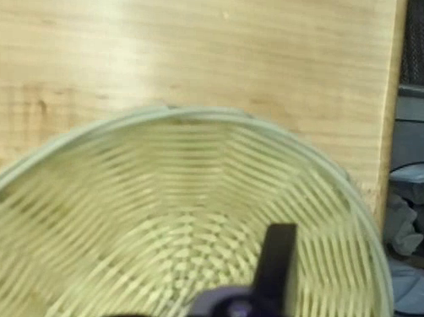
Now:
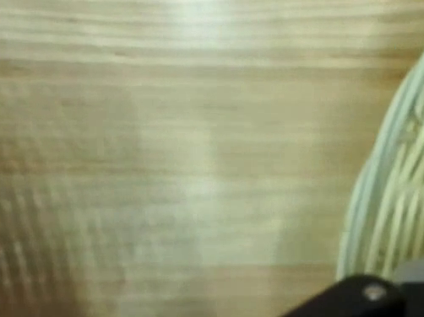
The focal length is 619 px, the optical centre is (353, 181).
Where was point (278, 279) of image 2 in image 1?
out of view
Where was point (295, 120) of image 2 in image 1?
out of view
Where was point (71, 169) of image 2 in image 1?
out of view
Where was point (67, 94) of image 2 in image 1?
out of view
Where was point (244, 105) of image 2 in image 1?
out of view
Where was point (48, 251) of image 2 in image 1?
out of view
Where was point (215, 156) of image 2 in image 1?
out of view
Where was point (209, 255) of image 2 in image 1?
out of view
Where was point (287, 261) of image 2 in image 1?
out of view
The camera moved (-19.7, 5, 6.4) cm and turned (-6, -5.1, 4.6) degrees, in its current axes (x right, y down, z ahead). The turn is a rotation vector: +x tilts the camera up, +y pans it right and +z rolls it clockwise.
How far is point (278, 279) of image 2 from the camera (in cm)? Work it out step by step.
In image 1: out of view, so can't triangulate
Estimated depth: about 19.3 cm
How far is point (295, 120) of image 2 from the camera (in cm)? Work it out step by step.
In image 1: out of view, so can't triangulate
Estimated depth: about 18.5 cm
